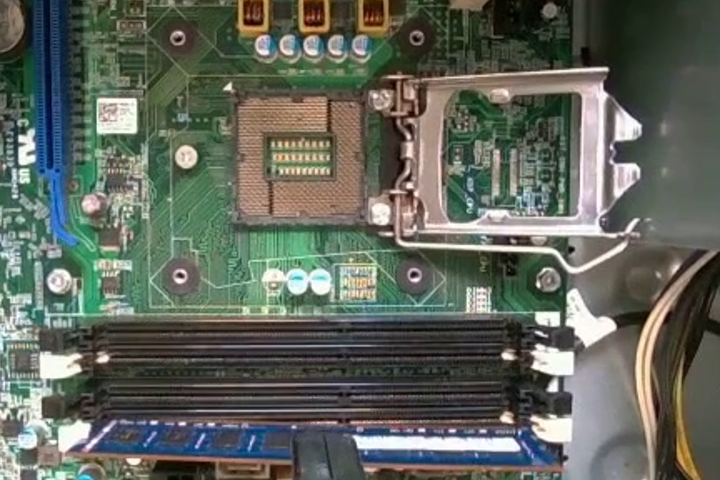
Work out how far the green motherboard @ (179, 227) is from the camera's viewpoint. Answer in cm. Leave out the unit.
21.2
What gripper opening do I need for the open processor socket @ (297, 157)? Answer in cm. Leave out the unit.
4.0
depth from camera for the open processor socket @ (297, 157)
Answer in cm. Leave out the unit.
21.0
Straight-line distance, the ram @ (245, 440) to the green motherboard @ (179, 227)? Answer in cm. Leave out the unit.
7.0
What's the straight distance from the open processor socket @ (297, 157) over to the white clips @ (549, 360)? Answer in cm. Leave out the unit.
9.9
